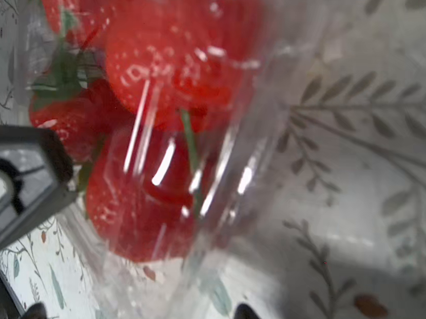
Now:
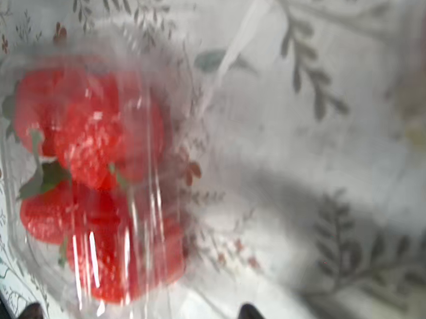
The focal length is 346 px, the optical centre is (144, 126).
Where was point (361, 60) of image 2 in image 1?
out of view
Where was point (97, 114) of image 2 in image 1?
moved
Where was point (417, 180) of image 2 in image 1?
out of view
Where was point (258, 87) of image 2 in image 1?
out of view
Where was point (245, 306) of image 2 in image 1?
on the gripper
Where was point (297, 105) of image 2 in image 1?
out of view
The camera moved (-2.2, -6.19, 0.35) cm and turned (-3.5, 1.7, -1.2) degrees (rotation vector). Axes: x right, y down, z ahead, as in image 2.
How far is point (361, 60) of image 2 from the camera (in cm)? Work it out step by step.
Match in image 1: out of view, so can't triangulate
Depth by eye ~ 7.8 cm
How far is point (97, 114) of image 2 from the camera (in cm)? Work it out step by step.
Match in image 1: it moved, so can't triangulate
Depth by eye ~ 12.0 cm
